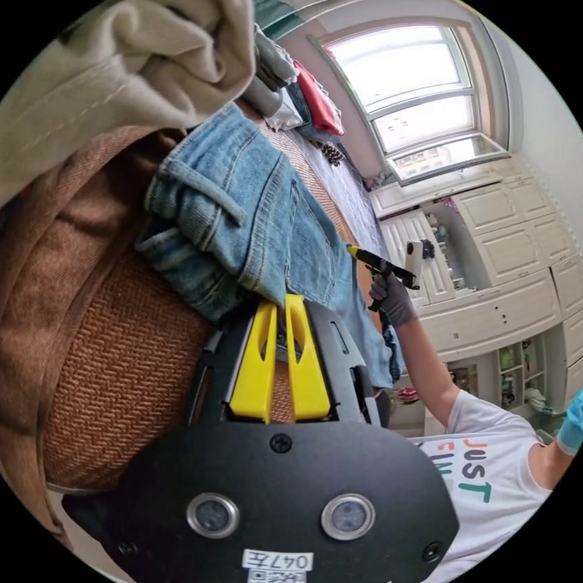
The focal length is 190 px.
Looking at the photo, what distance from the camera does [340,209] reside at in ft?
3.875

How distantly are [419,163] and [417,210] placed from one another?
1.133 metres

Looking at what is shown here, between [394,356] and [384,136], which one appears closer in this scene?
[394,356]

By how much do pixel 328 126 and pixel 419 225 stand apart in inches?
106.59

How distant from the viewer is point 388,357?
1.362 m

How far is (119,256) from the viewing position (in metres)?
0.144

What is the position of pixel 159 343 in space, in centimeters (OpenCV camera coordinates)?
(-13.8, 5.5, 16.8)

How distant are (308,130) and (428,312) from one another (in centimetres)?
264.1

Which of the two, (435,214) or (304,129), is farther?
(435,214)

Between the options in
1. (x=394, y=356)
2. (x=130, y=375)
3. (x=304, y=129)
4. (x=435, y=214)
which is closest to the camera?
(x=130, y=375)

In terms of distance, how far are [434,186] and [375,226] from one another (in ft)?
4.651

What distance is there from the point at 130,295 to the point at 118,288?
1.5 cm

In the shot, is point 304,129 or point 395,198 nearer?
point 304,129

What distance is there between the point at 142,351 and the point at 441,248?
3666 millimetres

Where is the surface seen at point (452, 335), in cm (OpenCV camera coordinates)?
(220.1, 58.3, 204.8)

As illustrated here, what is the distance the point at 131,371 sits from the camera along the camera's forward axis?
0.137 meters

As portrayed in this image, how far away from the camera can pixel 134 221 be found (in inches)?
6.11

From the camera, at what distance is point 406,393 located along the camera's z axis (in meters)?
2.064

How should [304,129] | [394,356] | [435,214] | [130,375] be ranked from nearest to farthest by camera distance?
[130,375] < [304,129] < [394,356] < [435,214]

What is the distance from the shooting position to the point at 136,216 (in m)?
0.157

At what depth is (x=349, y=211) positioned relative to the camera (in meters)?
1.530

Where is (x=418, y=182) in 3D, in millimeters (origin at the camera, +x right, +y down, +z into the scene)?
(2340, -1993, 2762)

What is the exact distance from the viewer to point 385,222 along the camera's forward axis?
3128 mm
